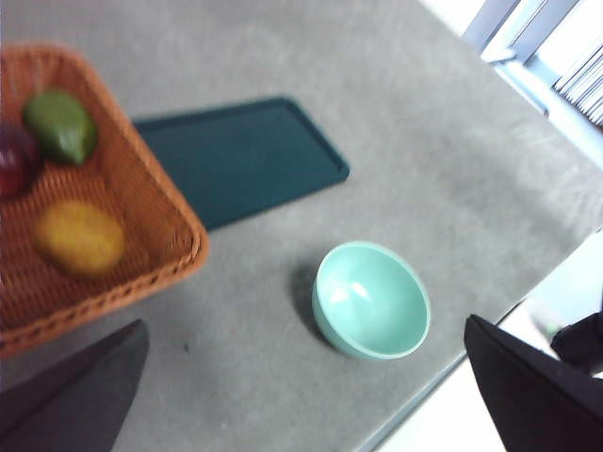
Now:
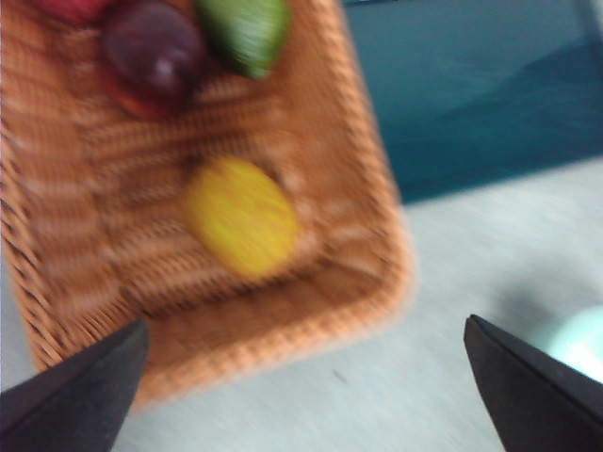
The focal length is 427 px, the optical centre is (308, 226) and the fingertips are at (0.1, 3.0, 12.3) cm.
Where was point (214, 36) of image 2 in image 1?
[44, 142]
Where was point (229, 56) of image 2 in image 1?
[56, 152]
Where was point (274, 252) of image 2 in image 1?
[108, 250]
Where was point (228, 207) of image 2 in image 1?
[68, 223]
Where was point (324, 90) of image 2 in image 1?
[126, 159]
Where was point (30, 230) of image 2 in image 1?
out of view
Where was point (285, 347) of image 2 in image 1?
[125, 298]
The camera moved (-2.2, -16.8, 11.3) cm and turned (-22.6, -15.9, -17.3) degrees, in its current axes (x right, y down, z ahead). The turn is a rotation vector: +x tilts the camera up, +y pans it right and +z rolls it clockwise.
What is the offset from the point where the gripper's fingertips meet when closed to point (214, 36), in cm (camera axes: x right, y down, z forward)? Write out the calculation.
In image 1: (44, 142)
Lens distortion: small
Without the rotation = (44, 142) rotated by (22.6, 15.9, 17.3) degrees = (216, -102)
Disparity in y = -102 - 36 = -138 px
Pixels from centre = -102 - 226 = -328 px
Depth = (focal length × move down - pixels from centre × move ahead) / disparity = (427 × (-16.8) - (-328) × 11.3) / (-138) = (-7173.6 - (-3706.4)) / (-138) = -3467.2 / (-138) = 25.1 cm
Right of the camera = (x - centre x) × depth / focal length = (214 - 308) × 25.1 / 427 = -5.5 cm
Down from the camera = (y - centre y) × depth / focal length = (36 - 226) × 25.1 / 427 = -11.2 cm
Offset = (right, down, depth) - fingertips = (-5.5, -11.2, 25.1) - (0.1, 3.0, 12.3) = (-5.6, -14.2, 12.8) cm
Would the fingertips close on that exact spot? no
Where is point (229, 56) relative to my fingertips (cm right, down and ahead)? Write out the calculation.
In image 1: (56, 152)
Lens distortion: small
Without the rotation = (56, 152) rotated by (22.6, 15.9, 17.3) degrees = (226, -87)
Disparity in y = -87 - 56 = -143 px
Pixels from centre = -87 - 226 = -313 px
Depth = (focal length × move down - pixels from centre × move ahead) / disparity = (427 × (-16.8) - (-313) × 11.3) / (-143) = (-7173.6 - (-3536.9)) / (-143) = -3636.7 / (-143) = 25.4 cm
Right of the camera = (x - centre x) × depth / focal length = (229 - 308) × 25.4 / 427 = -4.7 cm
Down from the camera = (y - centre y) × depth / focal length = (56 - 226) × 25.4 / 427 = -10.1 cm
Offset = (right, down, depth) - fingertips = (-4.7, -10.1, 25.4) - (0.1, 3.0, 12.3) = (-4.8, -13.1, 13.1) cm
Would the fingertips close on that exact spot? no
